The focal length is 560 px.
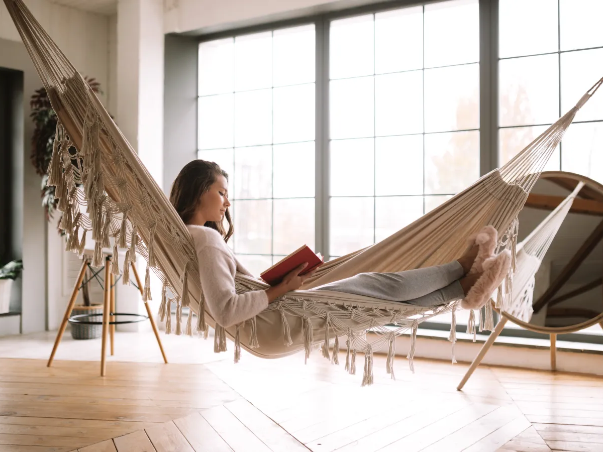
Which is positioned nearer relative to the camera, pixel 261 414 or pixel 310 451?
pixel 310 451

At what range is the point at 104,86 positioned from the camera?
4327mm

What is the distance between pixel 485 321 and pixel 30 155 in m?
3.24

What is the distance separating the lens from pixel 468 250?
1.86m

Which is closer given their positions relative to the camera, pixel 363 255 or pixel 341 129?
pixel 363 255

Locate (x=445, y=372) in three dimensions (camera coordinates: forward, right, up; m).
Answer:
(2.83, 0.73, -0.75)

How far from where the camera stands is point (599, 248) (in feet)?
8.07

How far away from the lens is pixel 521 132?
10.0ft

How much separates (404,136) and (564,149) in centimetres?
91

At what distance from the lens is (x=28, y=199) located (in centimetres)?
392

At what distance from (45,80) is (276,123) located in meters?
2.29

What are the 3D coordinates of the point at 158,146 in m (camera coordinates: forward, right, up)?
(4.04, -1.00, 0.56)

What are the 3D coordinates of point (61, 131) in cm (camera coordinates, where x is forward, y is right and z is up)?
(179, -74, 29)

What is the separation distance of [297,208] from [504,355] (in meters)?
1.62

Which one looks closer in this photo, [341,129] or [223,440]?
[223,440]

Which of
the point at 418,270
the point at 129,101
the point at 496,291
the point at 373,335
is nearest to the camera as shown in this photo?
the point at 418,270

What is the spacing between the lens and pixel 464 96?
322 cm

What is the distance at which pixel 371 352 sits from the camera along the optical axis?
1.76 m

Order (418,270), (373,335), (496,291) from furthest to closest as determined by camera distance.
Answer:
(373,335) > (496,291) > (418,270)

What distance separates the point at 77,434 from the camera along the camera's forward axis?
2.02 meters

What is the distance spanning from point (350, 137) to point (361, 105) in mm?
215

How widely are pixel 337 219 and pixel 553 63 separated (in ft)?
5.06

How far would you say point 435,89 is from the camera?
3.30 m
